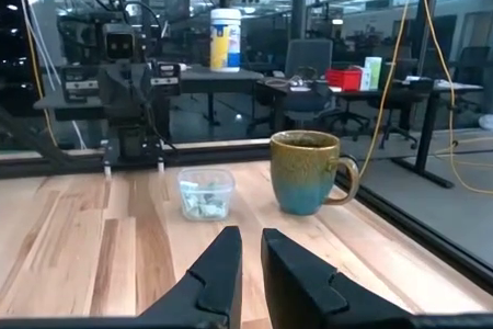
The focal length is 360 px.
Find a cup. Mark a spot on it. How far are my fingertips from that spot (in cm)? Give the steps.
Where the fingertips would meet: pixel (256, 240), depth ≈ 10.9 cm
Cup: pixel (307, 158), depth ≈ 49.2 cm
Ahead = object depth - fingertip depth = 49.2 - 10.9 = 38.3 cm
Right of the fingertips ≈ 10.7 cm
Down from the fingertips ≈ -4.7 cm
Total distance = √(ahead² + right² + down²) = √(38.3² + 10.7² + (-4.7)²) = 40.0 cm
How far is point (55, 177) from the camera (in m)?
0.693
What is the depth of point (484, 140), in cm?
404.4
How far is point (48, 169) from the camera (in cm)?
70.5
